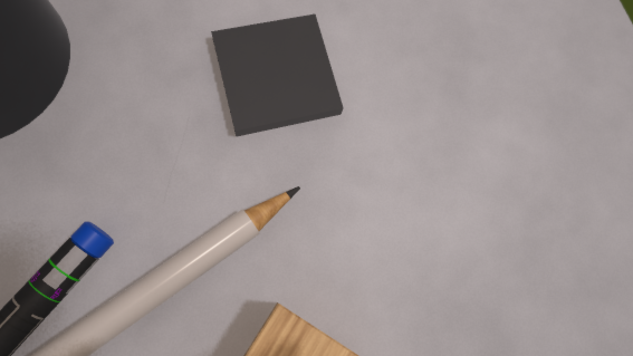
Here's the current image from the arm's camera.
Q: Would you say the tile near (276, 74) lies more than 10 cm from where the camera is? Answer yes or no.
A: yes
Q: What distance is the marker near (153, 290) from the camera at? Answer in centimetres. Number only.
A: 19.0
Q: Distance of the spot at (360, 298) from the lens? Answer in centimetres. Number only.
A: 21.0
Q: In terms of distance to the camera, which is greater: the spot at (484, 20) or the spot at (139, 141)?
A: spot at (484, 20)
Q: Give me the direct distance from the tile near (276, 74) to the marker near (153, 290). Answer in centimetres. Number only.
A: 11.1
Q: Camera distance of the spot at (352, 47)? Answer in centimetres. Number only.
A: 24.2
